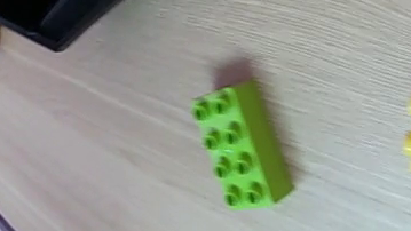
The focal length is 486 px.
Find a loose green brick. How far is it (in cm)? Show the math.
Position in the image: (240, 145)
Opposite edges: (222, 89), (265, 207)
Span in the image = sqrt((265 - 222)^2 + (207 - 89)^2) = 126 px
Physical span ≈ 6.3 cm
Distance from the camera = focal length * physical span / span in the image = 486 * 6.3 / 126 = 24.3 cm
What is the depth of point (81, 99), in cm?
37.2
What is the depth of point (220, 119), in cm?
24.4
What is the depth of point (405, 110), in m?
0.194
